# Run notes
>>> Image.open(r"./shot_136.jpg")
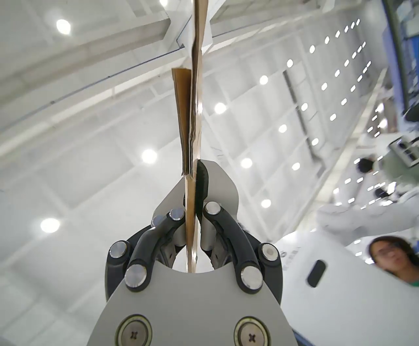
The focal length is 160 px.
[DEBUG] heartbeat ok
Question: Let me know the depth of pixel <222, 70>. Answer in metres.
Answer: ~3.00 meters

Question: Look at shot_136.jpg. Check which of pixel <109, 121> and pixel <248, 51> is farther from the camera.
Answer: Pixel <248, 51>

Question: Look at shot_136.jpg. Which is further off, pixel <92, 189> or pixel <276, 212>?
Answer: Pixel <276, 212>

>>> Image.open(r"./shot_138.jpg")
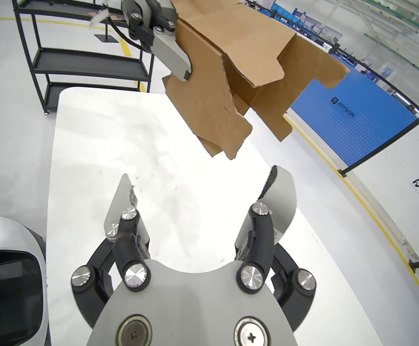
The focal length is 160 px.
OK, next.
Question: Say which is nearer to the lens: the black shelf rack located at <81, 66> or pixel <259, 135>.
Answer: The black shelf rack located at <81, 66>

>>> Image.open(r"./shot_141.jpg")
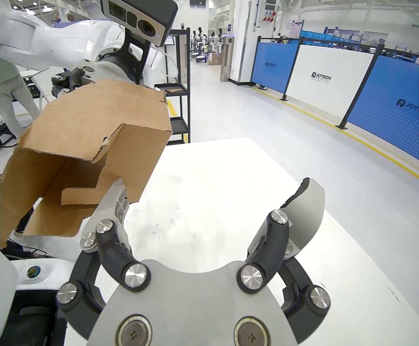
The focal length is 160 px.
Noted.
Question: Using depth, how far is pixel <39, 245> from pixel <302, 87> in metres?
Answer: ~4.18 meters

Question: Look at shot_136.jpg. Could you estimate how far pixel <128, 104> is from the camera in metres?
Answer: ~2.39 meters

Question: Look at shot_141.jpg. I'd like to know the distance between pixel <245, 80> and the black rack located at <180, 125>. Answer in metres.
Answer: ~3.56 meters

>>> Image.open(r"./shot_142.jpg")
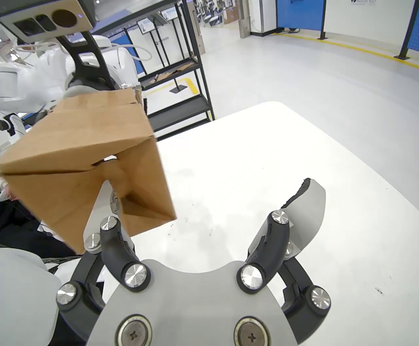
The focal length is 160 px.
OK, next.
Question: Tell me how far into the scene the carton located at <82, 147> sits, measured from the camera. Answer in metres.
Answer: ~0.08 meters

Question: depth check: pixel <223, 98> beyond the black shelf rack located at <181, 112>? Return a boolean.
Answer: True

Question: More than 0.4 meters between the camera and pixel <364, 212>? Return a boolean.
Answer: False

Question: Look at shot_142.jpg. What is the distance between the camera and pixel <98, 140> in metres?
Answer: ~0.09 meters

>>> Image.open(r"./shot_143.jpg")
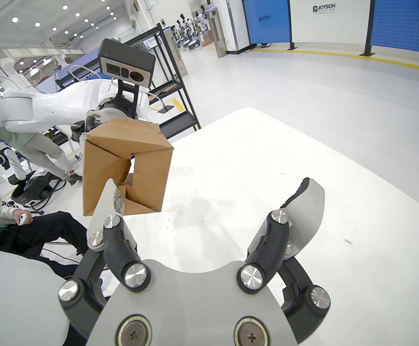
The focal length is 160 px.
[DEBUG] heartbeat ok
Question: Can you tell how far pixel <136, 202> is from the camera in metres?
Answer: ~0.18 meters

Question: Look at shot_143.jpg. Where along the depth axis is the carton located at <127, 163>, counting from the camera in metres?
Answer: ~0.16 meters

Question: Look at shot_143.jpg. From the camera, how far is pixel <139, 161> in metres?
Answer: ~0.16 meters

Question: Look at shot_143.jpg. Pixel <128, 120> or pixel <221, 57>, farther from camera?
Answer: Pixel <221, 57>

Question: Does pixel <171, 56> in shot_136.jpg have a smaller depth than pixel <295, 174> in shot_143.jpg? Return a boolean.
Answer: False

